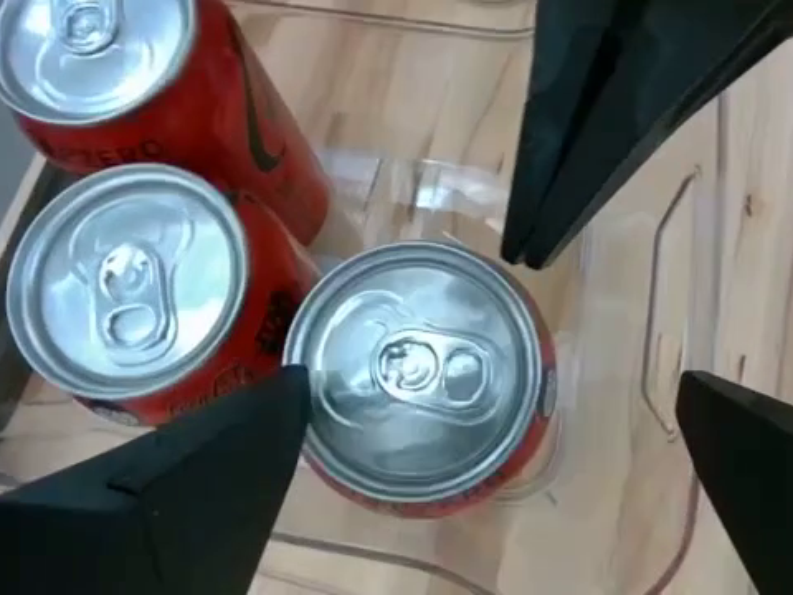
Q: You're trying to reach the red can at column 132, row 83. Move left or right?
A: left
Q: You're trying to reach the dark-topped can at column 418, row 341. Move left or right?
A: left
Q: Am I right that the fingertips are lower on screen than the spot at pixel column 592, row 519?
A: no
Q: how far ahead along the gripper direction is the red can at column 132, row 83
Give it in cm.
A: 4.1
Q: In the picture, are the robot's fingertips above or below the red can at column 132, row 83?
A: below
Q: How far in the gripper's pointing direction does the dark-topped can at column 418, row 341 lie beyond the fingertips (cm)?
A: 0.5
